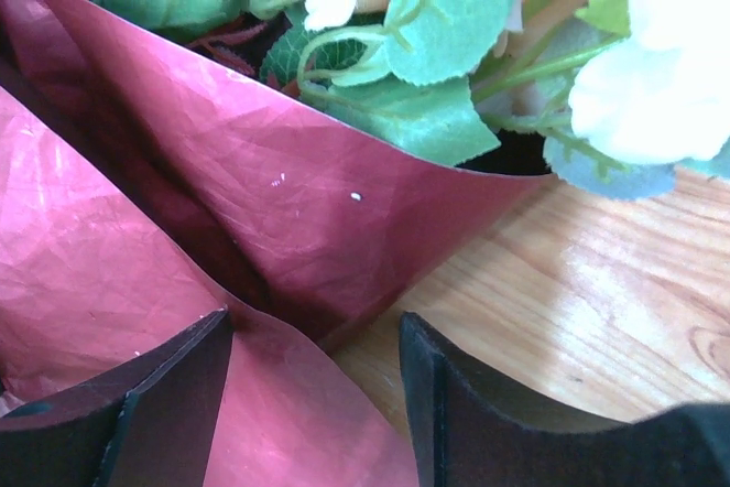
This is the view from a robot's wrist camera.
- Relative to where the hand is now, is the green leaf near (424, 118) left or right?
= right
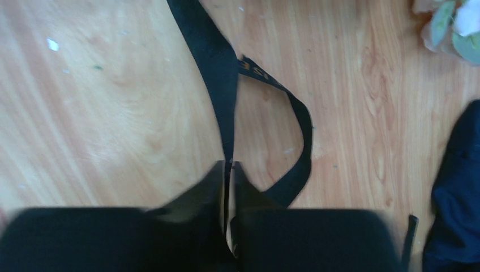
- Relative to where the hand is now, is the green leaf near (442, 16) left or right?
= right
